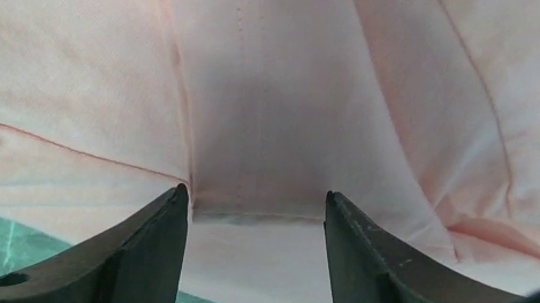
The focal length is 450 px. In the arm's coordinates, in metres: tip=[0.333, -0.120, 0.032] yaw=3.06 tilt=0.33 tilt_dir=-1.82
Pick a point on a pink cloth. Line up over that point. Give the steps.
Pink cloth: at (409, 39)
Where the gripper would land: (255, 172)
Offset right in the picture ≈ 0.049 m
Offset up in the picture ≈ 0.048 m
Picture right, in the arm's axes = (cos(yaw), sin(yaw)) = (cos(3.06), sin(3.06)) = (-0.997, 0.082)
Picture up, in the arm's axes = (-sin(yaw), cos(yaw)) = (-0.082, -0.997)
Move = offset right * picture right + offset up * picture up = 0.049 * (-0.997, 0.082) + 0.048 * (-0.082, -0.997) = (-0.053, -0.044) m
Target = tip + move = (0.333, -0.120) + (-0.053, -0.044) = (0.280, -0.164) m
Distance to move = sqrt((-0.053)^2 + (-0.044)^2) = 0.069 m
Lined up before moving (within 0.02 m)? 0.069 >= 0.02, so no
